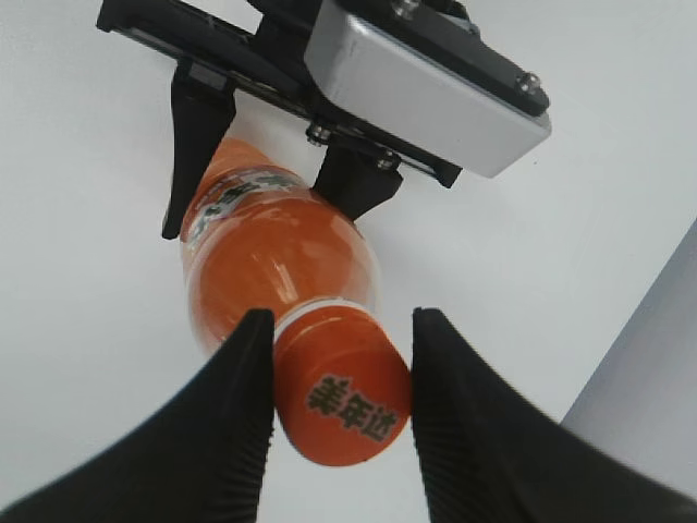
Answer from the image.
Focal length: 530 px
<question>Estimate depth: the cap at pixel column 343, row 399. In centimetres, please.</question>
<answer>10.4</answer>
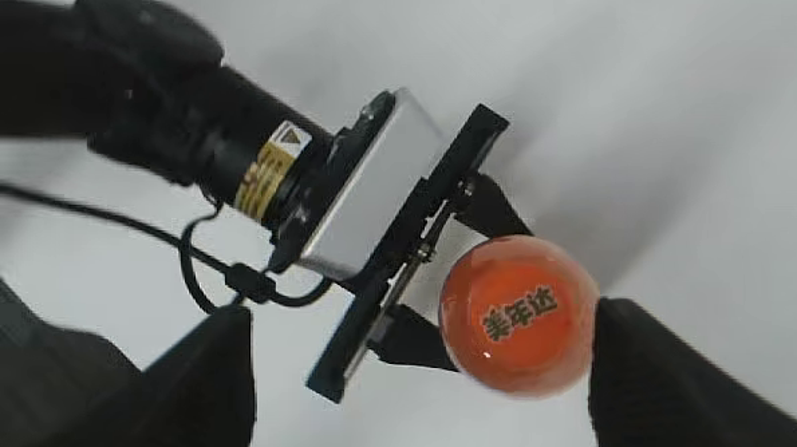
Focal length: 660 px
<question>Estimate depth: the cap. In centimetres, please.</question>
<answer>18.1</answer>
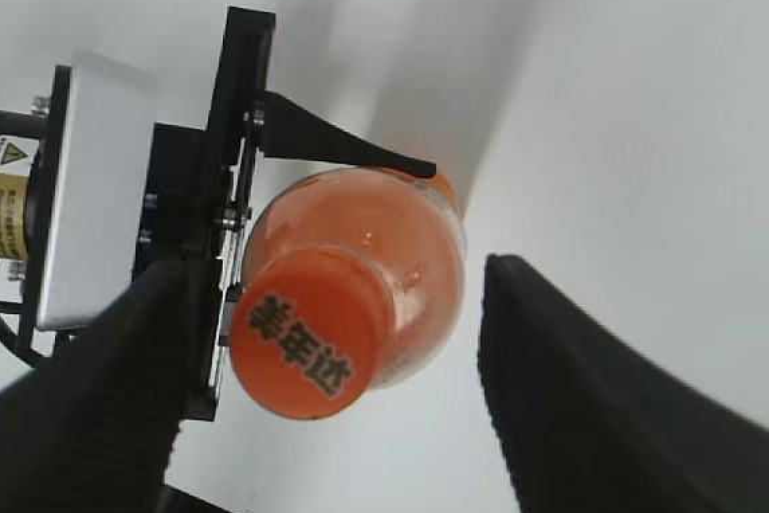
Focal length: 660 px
<question>Estimate depth: the cap at pixel column 312, row 335. In centimetres, please.</question>
<answer>11.7</answer>
